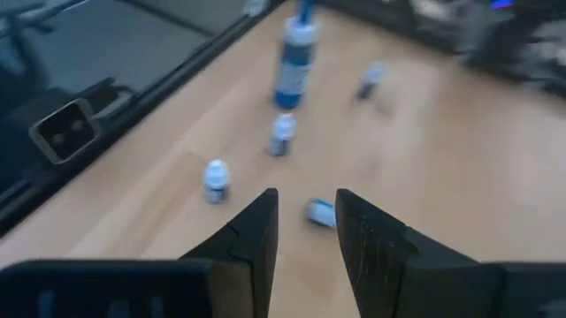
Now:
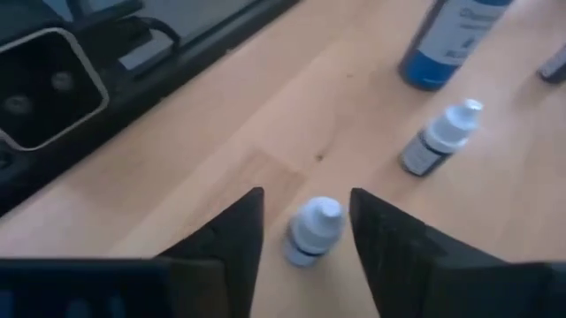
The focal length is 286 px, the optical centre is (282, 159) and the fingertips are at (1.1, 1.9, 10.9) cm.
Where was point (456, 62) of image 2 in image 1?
[297, 93]
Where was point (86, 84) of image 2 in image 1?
[87, 126]
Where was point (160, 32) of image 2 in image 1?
[123, 93]
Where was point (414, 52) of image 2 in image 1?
[275, 91]
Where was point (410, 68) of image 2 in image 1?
[276, 99]
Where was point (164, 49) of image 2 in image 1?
[125, 102]
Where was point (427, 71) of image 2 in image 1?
[284, 100]
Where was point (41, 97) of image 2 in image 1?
[68, 134]
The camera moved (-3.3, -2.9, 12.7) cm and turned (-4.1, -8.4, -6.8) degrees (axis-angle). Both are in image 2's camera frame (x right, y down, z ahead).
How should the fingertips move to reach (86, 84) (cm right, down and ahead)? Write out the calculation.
In image 1: (87, 126)
Lens distortion: small
Corrected for the turn = (87, 126) rotated by (4.1, 8.4, 6.8) degrees = (147, 90)
Disparity in x = 147 − 86 = 61 px
Pixels from centre = 147 − 282 = -135 px
Depth = (focal length × move right − pixels from centre × move ahead) / disparity = (286 × (-3.3) − (-135) × 12.7) / 61 = (-943.8 − (-1714.5)) / 61 = 770.7 / 61 = 12.6 cm
Right of the camera = (x − centre x) × depth / focal length = (86 − 282) × 12.6 / 286 = -8.6 cm
Down from the camera = (y − centre y) × depth / focal length = (84 − 159) × 12.6 / 286 = -3.3 cm
Offset = (right, down, depth) − fingertips = (-8.6, -3.3, 12.6) − (1.1, 1.9, 10.9) = (-9.7, -5.2, 1.7) cm
Between the fingers? no
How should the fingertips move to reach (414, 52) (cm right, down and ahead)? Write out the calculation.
In image 1: (275, 91)
Lens distortion: small
Corrected for the turn = (275, 91) rotated by (4.1, 8.4, 6.8) degrees = (327, 70)
Disparity in x = 327 − 414 = -87 px
Pixels from centre = 327 − 282 = 45 px
Depth = (focal length × move right − pixels from centre × move ahead) / disparity = (286 × (-3.3) − 45 × 12.7) / (-87) = (-943.8 − 571.5) / (-87) = -1515.3 / (-87) = 17.4 cm
Right of the camera = (x − centre x) × depth / focal length = (414 − 282) × 17.4 / 286 = 8.0 cm
Down from the camera = (y − centre y) × depth / focal length = (52 − 159) × 17.4 / 286 = -6.5 cm
Offset = (right, down, depth) − fingertips = (8.0, -6.5, 17.4) − (1.1, 1.9, 10.9) = (6.9, -8.4, 6.5) cm
Between the fingers? no
